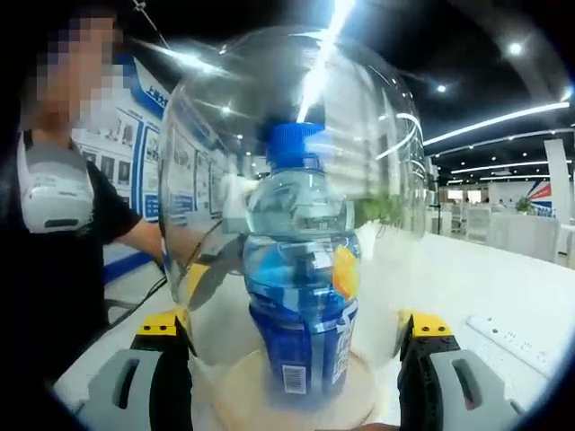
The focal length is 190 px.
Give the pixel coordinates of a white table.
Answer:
(485, 278)

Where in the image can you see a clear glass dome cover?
[207, 135]

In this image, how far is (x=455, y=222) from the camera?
3.27 meters

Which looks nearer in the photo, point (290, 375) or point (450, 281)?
point (290, 375)

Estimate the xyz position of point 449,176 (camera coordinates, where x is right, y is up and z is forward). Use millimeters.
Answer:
(4308, 1250, 3935)

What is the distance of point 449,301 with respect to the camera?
25.1 cm

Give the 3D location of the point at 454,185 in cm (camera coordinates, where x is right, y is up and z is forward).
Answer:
(443.5, 99.8, 389.6)

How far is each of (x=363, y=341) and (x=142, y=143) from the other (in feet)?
7.62

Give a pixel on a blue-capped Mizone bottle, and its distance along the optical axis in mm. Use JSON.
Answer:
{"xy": [301, 305], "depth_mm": 81}

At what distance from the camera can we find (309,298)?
81 mm

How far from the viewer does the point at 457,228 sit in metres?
3.20

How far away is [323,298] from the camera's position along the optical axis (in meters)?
0.08

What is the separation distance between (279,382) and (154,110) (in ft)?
8.50

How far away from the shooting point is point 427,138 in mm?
3218

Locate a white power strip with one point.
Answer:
(517, 337)

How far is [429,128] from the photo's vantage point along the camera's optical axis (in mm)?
2872

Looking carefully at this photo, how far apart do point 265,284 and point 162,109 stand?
8.840 ft

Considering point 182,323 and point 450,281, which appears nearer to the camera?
point 182,323

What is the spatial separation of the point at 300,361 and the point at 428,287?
1.257 ft

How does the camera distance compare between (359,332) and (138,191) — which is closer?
(359,332)

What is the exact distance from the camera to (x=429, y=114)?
2482 mm
